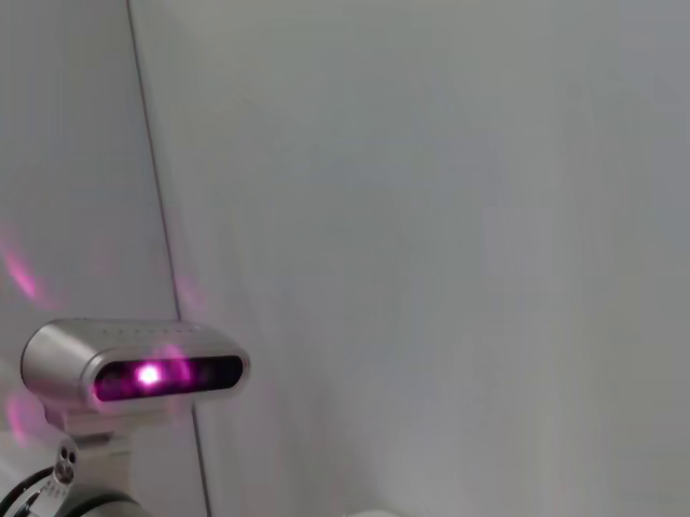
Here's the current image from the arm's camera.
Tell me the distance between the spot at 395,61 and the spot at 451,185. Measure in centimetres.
12.3 centimetres
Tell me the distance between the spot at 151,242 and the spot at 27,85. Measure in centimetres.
28.5 centimetres
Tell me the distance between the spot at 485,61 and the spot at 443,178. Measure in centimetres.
10.7 centimetres
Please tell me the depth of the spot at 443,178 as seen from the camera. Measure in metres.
0.574 metres
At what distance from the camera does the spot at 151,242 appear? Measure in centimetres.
104.9 centimetres
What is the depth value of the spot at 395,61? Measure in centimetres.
58.5 centimetres
